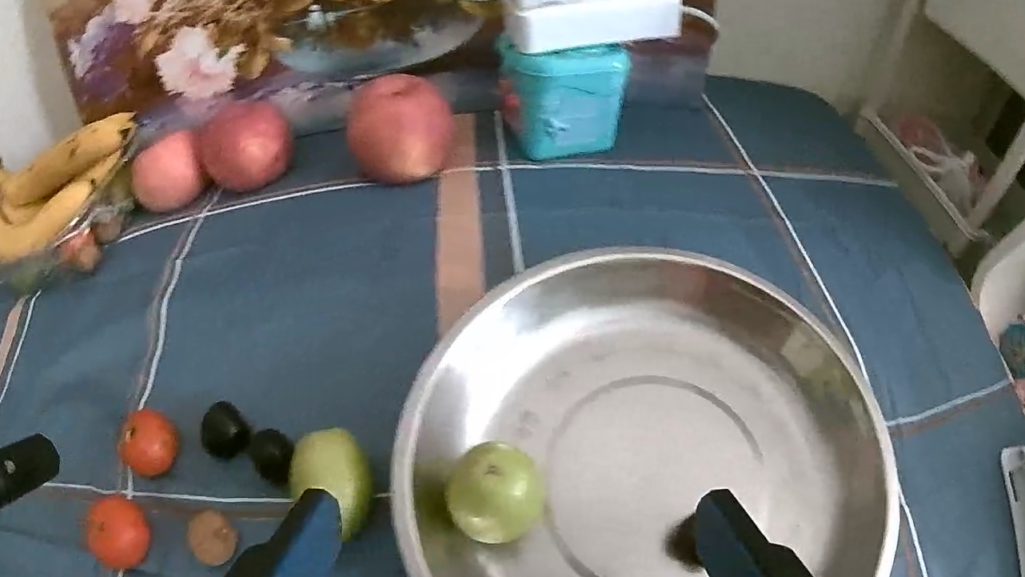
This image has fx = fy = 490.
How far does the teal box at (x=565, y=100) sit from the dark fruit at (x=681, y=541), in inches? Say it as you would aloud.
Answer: Eleven inches
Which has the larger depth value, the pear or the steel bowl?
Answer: The steel bowl
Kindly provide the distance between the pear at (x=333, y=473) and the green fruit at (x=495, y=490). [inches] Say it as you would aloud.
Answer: Three inches
